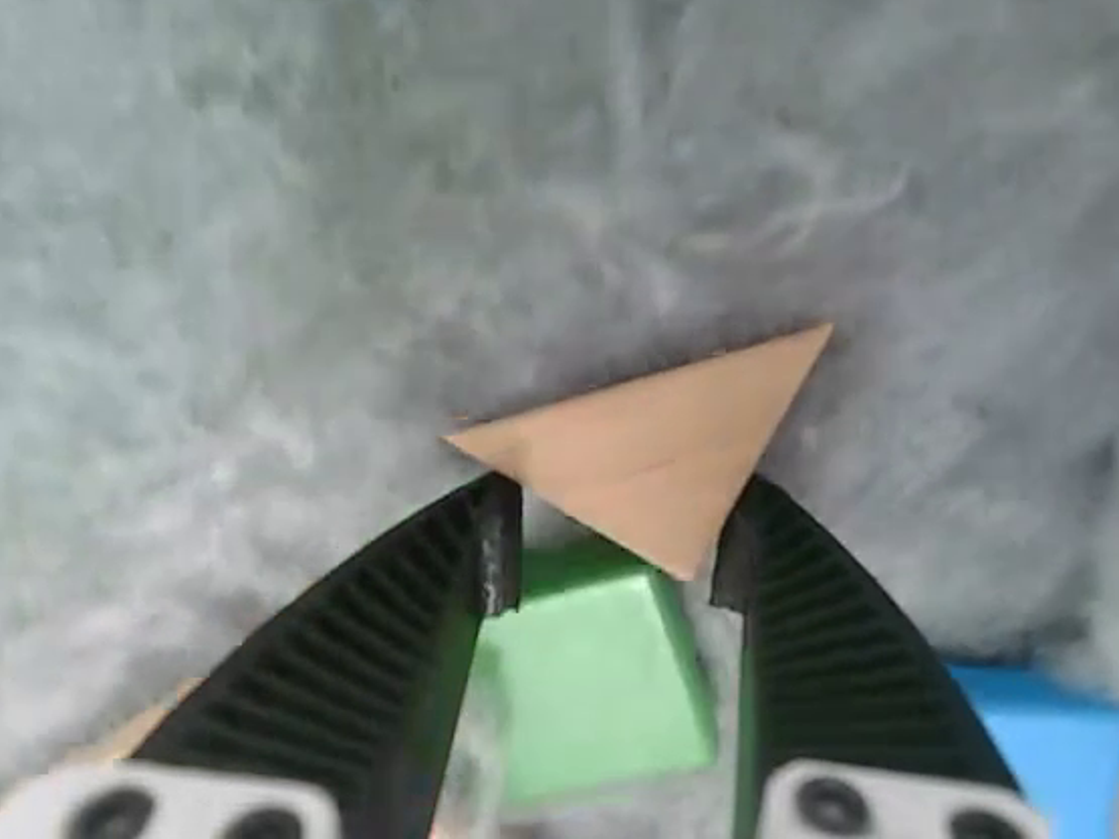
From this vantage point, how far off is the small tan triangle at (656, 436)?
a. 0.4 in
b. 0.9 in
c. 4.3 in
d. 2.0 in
c
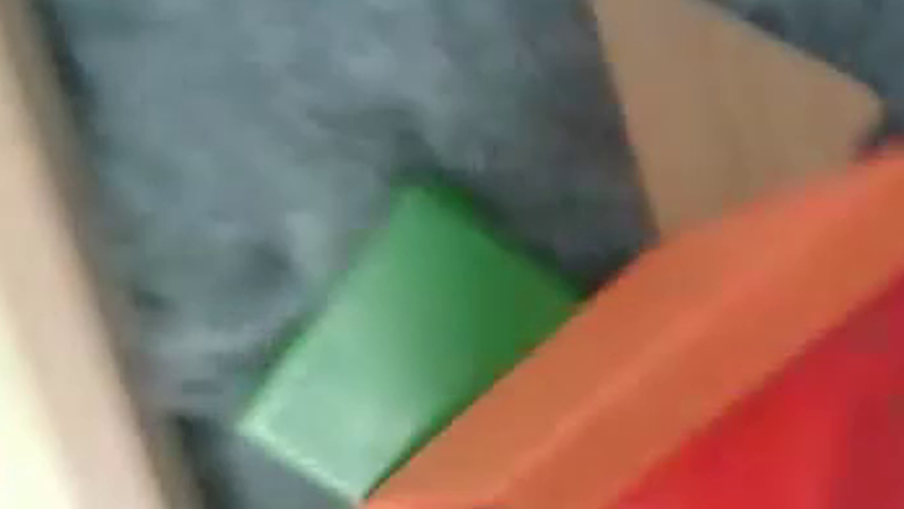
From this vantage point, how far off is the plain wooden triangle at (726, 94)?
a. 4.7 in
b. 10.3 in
a
